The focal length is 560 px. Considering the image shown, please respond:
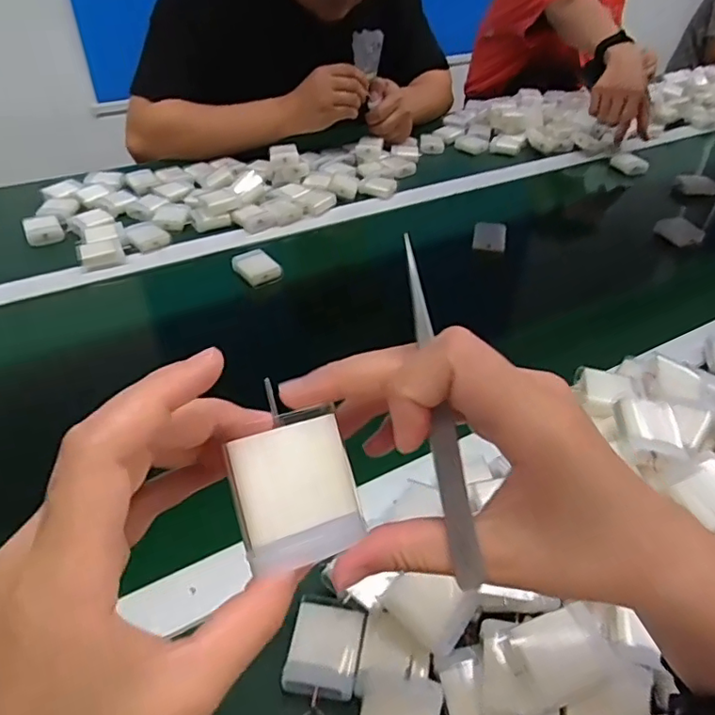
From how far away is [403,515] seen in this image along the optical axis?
41.3 cm

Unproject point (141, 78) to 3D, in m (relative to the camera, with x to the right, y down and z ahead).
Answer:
(-0.371, -0.479, 0.957)

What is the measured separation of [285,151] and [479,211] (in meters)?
0.42

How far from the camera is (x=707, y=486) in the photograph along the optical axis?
369 mm

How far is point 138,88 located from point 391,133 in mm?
446

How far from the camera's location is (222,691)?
0.17 m

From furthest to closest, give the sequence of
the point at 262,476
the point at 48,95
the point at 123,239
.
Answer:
the point at 48,95 → the point at 123,239 → the point at 262,476

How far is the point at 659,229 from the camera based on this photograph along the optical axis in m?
0.77

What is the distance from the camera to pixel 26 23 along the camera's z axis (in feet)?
4.26

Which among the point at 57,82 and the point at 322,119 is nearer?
the point at 322,119

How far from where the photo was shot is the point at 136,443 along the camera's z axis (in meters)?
0.15

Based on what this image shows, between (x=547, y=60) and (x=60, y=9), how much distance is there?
1168 mm

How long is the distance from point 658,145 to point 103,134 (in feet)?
4.40

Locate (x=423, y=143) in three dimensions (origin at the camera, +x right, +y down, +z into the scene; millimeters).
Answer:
(119, -385, 1003)

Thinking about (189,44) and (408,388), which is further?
(189,44)

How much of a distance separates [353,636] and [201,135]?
85.7 cm

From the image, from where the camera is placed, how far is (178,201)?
794 mm

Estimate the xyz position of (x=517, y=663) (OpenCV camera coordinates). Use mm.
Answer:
(87, 165, 300)

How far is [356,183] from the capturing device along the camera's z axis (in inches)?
32.80

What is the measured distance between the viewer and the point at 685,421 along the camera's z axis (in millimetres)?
406

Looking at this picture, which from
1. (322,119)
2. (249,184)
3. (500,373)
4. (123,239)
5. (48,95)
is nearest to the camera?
(500,373)

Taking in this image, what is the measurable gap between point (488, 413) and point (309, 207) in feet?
2.17

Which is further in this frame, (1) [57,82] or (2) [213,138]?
(1) [57,82]
